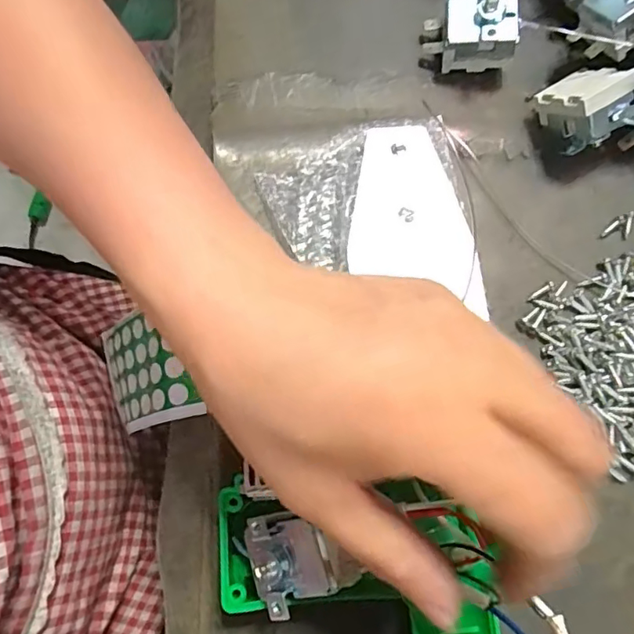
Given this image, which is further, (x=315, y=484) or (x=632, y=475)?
(x=632, y=475)

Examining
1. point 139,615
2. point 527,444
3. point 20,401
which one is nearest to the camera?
point 527,444

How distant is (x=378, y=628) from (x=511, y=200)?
21.2 centimetres

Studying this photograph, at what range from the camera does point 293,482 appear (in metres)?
0.142

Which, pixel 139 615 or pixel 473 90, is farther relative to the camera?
pixel 139 615

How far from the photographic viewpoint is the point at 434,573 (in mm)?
143

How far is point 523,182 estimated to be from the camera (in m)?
0.272

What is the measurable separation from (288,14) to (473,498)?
27.2cm

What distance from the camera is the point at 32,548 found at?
24.5 cm

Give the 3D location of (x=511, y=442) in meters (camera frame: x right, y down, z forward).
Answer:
(0.046, 0.030, 0.124)

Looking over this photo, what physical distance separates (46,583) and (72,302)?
0.183m

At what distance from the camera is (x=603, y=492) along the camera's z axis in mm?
238

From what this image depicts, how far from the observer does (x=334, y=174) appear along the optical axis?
0.252 metres

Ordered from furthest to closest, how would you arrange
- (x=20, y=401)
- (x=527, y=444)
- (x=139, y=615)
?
(x=139, y=615), (x=20, y=401), (x=527, y=444)

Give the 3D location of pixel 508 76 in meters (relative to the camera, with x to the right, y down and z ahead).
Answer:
(0.103, -0.130, 0.282)

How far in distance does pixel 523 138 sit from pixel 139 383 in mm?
237

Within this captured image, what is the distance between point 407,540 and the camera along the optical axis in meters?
0.143

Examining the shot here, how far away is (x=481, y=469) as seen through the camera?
0.119 m

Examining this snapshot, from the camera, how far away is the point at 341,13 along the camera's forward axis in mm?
285

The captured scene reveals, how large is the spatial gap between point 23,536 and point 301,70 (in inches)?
10.73

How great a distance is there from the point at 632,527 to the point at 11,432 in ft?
0.987

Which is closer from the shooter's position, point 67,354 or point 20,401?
point 20,401

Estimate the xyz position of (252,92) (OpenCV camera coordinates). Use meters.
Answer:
(-0.034, -0.118, 0.273)
